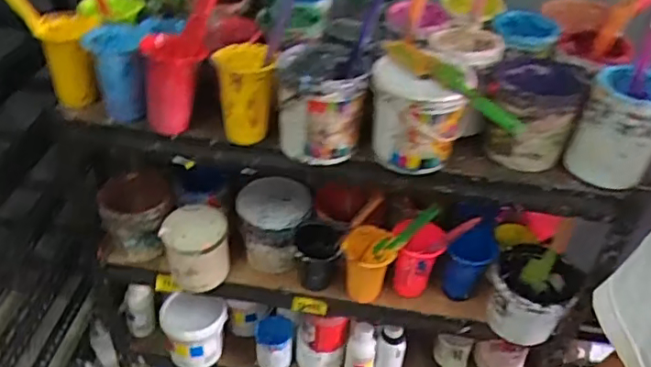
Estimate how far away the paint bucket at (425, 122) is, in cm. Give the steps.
Edge pixels: (388, 55), (388, 169)
Physical size ≈ 15.3 cm
Size in pixels = 169 - 55 = 114 px
Focal length ≈ 570 px
Distance from the camera = focal length * physical size / size in pixels = 570 * 15.3 / 114 = 76.5 cm
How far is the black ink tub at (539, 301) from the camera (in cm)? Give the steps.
Edge pixels: (535, 243), (535, 346)
Physical size ≈ 16.6 cm
Size in pixels = 346 - 243 = 103 px
Distance from the camera = focal length * physical size / size in pixels = 570 * 16.6 / 103 = 91.9 cm
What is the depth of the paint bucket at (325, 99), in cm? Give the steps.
Edge pixels: (325, 42), (325, 165)
Physical size ≈ 17.2 cm
Size in pixels = 165 - 42 = 123 px
Distance from the camera = focal length * physical size / size in pixels = 570 * 17.2 / 123 = 79.7 cm
